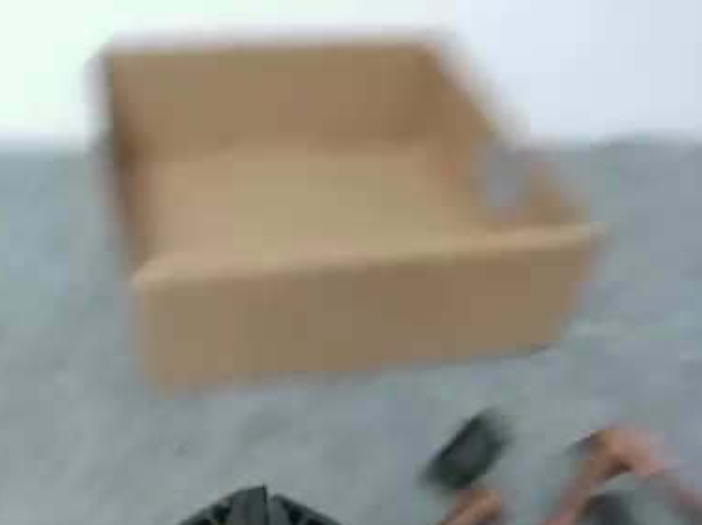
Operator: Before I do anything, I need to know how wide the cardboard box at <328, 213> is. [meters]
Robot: About 0.207 m, judging by the image.
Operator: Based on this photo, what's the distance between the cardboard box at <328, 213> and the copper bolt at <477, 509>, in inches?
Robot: Around 7.9 in, point to point.
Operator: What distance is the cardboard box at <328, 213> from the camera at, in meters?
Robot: The camera is 0.447 m from the cardboard box at <328, 213>.
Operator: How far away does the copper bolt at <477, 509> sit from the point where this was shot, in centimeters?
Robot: That's 30.6 cm.
